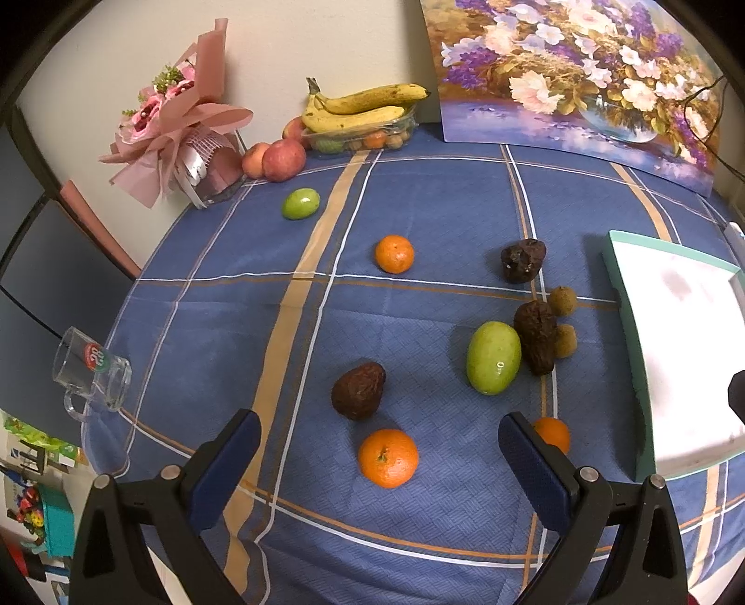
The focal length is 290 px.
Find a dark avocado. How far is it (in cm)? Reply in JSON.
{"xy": [357, 391], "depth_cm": 18.6}
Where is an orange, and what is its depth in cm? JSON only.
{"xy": [388, 457], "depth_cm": 15.8}
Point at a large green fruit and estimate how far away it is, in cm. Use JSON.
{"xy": [494, 357], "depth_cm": 17.1}
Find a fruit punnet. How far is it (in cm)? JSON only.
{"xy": [358, 143], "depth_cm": 39.5}
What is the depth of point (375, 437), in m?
0.171
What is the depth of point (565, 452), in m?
0.139
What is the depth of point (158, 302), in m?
0.340
